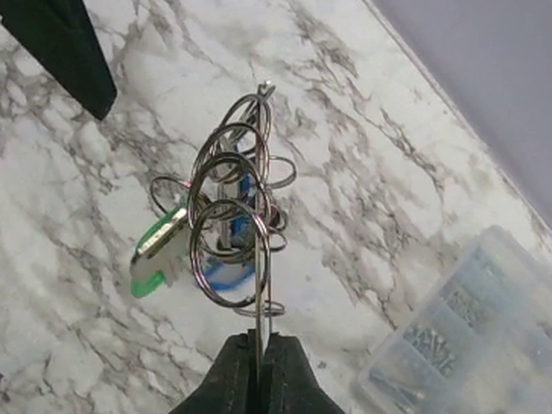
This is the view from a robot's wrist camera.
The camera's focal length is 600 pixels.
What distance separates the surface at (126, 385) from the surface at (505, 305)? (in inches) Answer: 13.2
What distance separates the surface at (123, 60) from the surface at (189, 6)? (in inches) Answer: 3.7
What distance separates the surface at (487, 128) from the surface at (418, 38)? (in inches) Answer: 4.8
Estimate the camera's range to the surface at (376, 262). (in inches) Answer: 21.0
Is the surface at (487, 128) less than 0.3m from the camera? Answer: no
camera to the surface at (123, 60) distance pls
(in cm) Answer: 55.8
